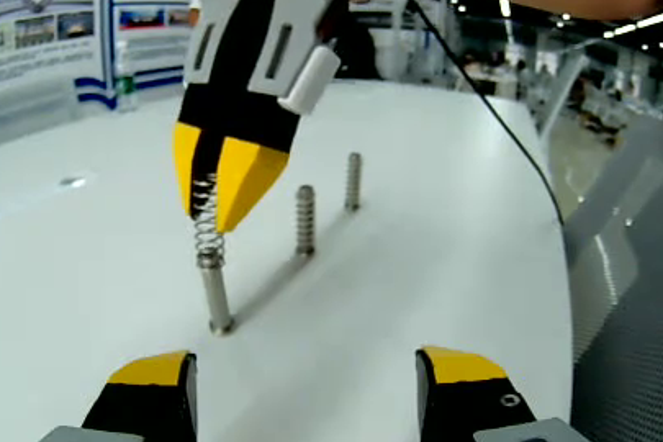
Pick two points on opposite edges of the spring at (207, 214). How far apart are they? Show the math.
Actual size ≈ 4.6 cm
Endpoints: (205, 179), (211, 267)
Size in pixels = √((211 − 205)² + (267 − 179)²) = 88 px
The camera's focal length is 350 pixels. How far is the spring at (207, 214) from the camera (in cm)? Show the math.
Distance from the camera = focal length × actual size / size in pixels = 350 × 4.6 / 88 = 18.3 cm
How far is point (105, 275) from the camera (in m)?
0.244
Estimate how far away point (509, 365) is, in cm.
16.3
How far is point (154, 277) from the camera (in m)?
0.247
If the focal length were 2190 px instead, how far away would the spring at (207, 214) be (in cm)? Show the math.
Distance from the camera = focal length × actual size / size in pixels = 2190 × 4.6 / 88 = 114.5 cm
